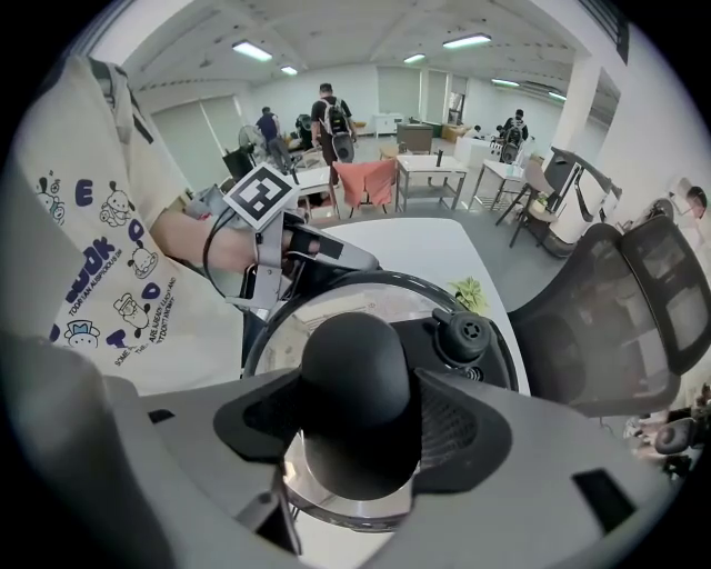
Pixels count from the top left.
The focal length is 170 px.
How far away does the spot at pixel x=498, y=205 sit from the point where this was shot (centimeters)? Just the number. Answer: 179.9
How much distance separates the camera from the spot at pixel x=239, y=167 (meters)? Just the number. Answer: 2.538
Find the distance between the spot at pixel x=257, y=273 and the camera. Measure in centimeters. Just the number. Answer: 17.3
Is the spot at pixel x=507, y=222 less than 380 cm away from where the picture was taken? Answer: Yes
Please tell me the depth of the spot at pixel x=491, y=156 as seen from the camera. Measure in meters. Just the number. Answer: 2.846
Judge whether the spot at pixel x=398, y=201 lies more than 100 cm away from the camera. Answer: Yes
